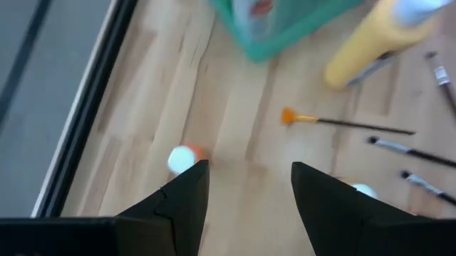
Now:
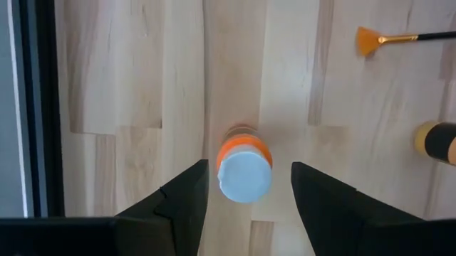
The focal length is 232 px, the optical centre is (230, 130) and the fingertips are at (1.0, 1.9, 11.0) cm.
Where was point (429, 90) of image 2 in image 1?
[325, 154]
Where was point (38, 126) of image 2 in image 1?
[80, 121]
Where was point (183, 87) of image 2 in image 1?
[173, 117]
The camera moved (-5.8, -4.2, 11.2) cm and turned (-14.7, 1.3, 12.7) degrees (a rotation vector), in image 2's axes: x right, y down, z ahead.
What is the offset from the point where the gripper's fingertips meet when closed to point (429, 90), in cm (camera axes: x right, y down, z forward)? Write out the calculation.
Match in image 1: (325, 154)
Lens distortion: small
With the camera's turn undone = (325, 154) rotated by (14.7, -1.3, -12.7) degrees = (317, 73)
Parallax in x = 317 - 429 = -112 px
Pixels from centre = 317 - 230 = 87 px
Depth = (focal length × move right - pixels from centre × move ahead) / parallax = (232 × (-5.8) - 87 × 11.2) / (-112) = (-1345.6 - 974.4) / (-112) = -2320 / (-112) = 20.7 cm
Right of the camera ≈ 18.1 cm
Down from the camera ≈ -3.6 cm
Offset = (right, down, depth) - fingertips = (18.1, -3.6, 20.7) - (1.0, 1.9, 11.0) = (17.1, -5.5, 9.7) cm
Between the fingers? no
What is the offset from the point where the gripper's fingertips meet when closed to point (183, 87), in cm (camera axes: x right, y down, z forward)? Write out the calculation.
Match in image 1: (173, 117)
Lens distortion: small
With the camera's turn undone = (173, 117) rotated by (14.7, -1.3, -12.7) degrees = (157, 70)
Parallax in x = 157 - 183 = -26 px
Pixels from centre = 157 - 230 = -73 px
Depth = (focal length × move right - pixels from centre × move ahead) / parallax = (232 × (-5.8) - (-73) × 11.2) / (-26) = (-1345.6 - (-817.6)) / (-26) = -528 / (-26) = 20.3 cm
Right of the camera = (x - centre x) × depth / focal length = (183 - 230) × 20.3 / 232 = -4.1 cm
Down from the camera = (y - centre y) × depth / focal length = (87 - 130) × 20.3 / 232 = -3.8 cm
Offset = (right, down, depth) - fingertips = (-4.1, -3.8, 20.3) - (1.0, 1.9, 11.0) = (-5.1, -5.7, 9.3) cm
Between the fingers? no
